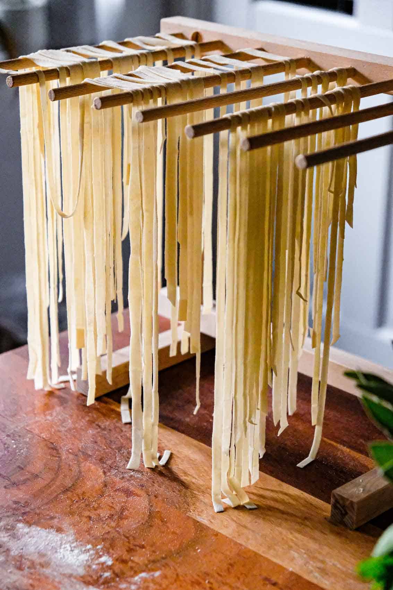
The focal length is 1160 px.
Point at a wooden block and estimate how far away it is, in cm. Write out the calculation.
Position in the image: (124, 363)
Endpoints: (77, 386), (213, 338)
Size in the image = √((213 − 77)² + (386 − 338)²) = 144 px
Physical size ≈ 13.9 cm
Depth = focal length × physical size ÷ size in the image = 1160 × 13.9 ÷ 144 = 112.0 cm
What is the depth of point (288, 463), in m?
0.981
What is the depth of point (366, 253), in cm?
119.7
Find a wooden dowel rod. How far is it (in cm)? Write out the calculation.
Position in the image: (117, 101)
Endpoints: (49, 100), (251, 57)
Size in the image = √((251 − 49)² + (100 − 57)²) = 207 px
Physical size ≈ 15.9 cm
Depth = focal length × physical size ÷ size in the image = 1160 × 15.9 ÷ 207 = 89.1 cm
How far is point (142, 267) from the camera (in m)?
0.902
